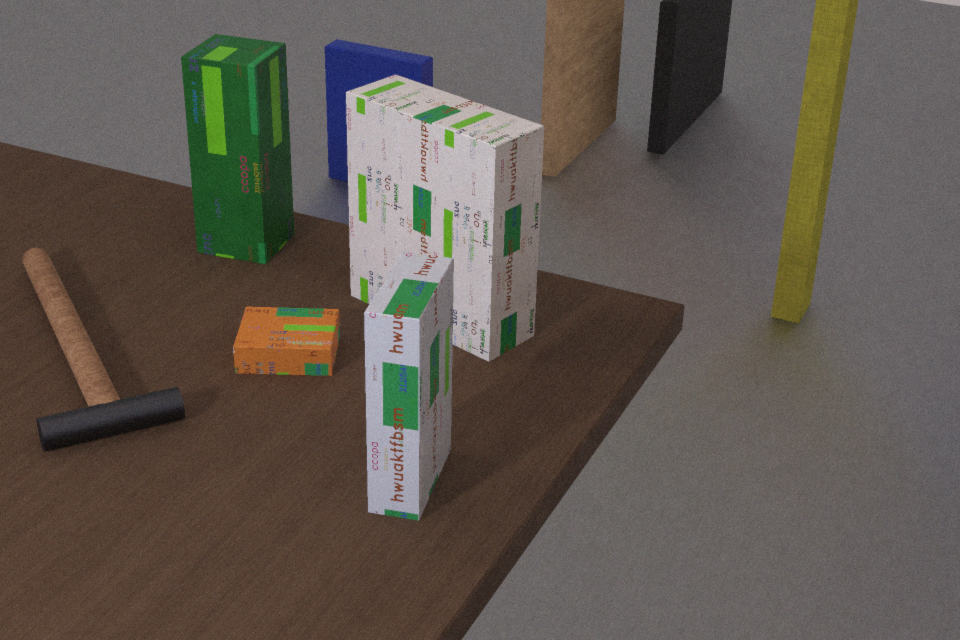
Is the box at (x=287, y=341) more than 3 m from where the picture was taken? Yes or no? No.
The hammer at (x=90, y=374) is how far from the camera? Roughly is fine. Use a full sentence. The distance between the lens and the hammer at (x=90, y=374) is 1.2 m.
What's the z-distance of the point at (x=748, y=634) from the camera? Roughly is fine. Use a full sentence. The point at (x=748, y=634) lies at roughly 2.3 m from the camera.
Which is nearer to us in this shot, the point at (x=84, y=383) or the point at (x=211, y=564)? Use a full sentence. The point at (x=84, y=383) and the point at (x=211, y=564) differ in depth, and the closer of them is the point at (x=211, y=564).
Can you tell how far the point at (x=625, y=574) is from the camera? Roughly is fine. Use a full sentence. The point at (x=625, y=574) lies at roughly 2.4 m from the camera.
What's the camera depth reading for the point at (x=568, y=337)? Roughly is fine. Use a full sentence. The distance from the camera to the point at (x=568, y=337) is 1.3 m.
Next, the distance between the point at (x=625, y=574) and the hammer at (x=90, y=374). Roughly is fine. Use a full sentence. A straight line from the point at (x=625, y=574) to the hammer at (x=90, y=374) would be 1.4 m long.
